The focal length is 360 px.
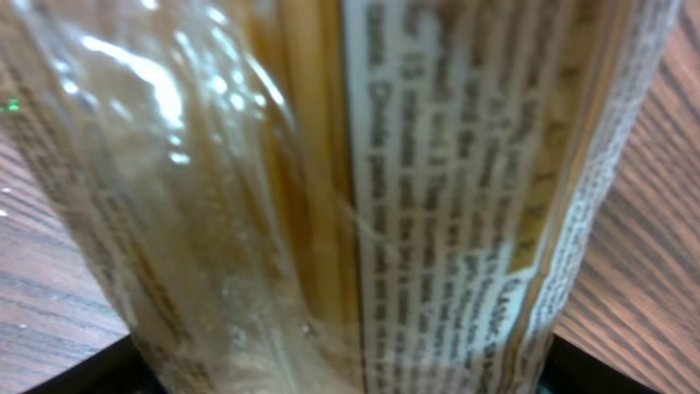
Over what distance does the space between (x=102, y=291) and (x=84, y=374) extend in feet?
0.12

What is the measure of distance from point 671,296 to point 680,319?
11 millimetres

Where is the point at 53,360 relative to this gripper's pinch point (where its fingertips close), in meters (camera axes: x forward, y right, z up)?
(0.012, -0.089, -0.015)

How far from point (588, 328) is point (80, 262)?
5.31 inches

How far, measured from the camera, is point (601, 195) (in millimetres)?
75

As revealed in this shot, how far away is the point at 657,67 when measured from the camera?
61 millimetres

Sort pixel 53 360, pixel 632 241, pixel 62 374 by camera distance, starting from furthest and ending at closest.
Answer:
1. pixel 53 360
2. pixel 632 241
3. pixel 62 374

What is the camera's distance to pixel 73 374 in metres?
0.06

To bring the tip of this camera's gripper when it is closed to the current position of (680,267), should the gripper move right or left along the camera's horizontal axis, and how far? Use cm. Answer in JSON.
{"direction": "right", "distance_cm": 8.2}

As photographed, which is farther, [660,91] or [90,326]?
[90,326]

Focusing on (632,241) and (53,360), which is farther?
(53,360)

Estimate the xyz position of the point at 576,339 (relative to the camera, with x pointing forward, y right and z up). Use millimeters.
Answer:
(101, 66, -42)

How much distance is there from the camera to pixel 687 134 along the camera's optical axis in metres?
0.07

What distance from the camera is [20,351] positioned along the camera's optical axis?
0.341 feet

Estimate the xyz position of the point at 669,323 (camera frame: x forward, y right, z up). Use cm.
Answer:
(9.7, 8.9, -3.5)

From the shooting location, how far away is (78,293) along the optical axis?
91 millimetres

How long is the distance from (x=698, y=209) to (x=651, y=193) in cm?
1.3

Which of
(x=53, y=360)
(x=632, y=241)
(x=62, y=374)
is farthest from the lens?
(x=53, y=360)

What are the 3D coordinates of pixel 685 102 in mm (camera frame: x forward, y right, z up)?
(65, 62, 17)

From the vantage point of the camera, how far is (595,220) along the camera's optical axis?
0.259ft

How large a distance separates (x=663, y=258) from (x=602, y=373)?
0.143 feet

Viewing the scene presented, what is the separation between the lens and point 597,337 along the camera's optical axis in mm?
101

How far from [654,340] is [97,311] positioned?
0.16 metres

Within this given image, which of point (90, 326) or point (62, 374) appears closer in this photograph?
point (62, 374)

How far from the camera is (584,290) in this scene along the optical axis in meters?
0.09

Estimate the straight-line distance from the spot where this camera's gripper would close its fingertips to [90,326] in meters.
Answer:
0.07
